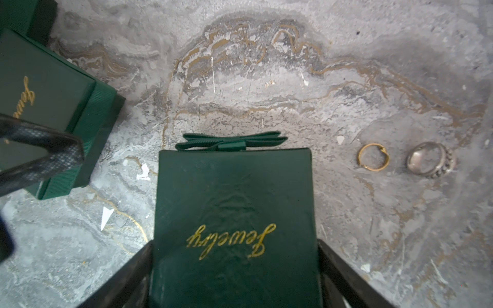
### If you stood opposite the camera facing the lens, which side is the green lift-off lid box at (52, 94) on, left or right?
Right.

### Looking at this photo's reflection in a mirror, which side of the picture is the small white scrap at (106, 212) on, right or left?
Right.

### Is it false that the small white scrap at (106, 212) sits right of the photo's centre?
Yes.

